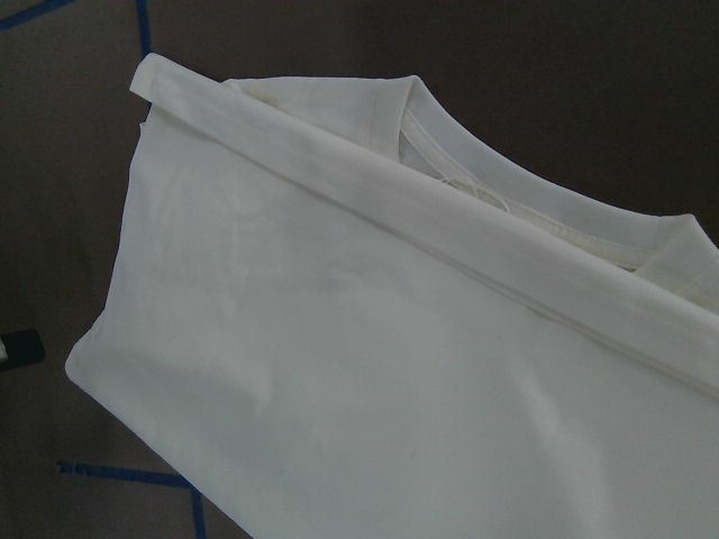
Give me the range from the camera to the spot at (87, 408).

0.442 m

As seen in the photo, which lies farther from the camera: the spot at (197, 485) or the spot at (518, 320)?

the spot at (197, 485)

I want to know how far the spot at (183, 80) is from the camera.

0.367 m

